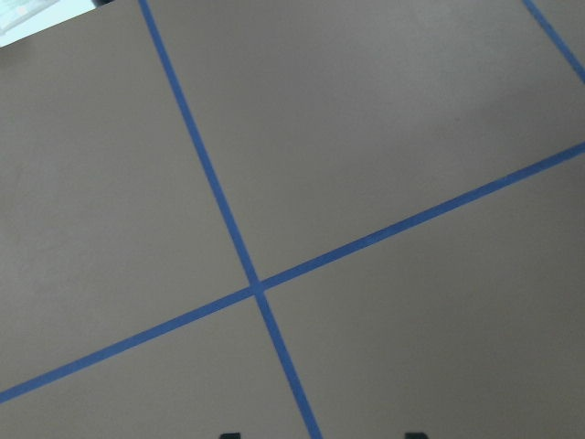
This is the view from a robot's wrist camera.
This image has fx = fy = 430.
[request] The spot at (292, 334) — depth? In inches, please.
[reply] 15.6 inches
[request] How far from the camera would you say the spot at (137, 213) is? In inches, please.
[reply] 17.3 inches
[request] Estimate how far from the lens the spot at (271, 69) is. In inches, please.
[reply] 18.7 inches
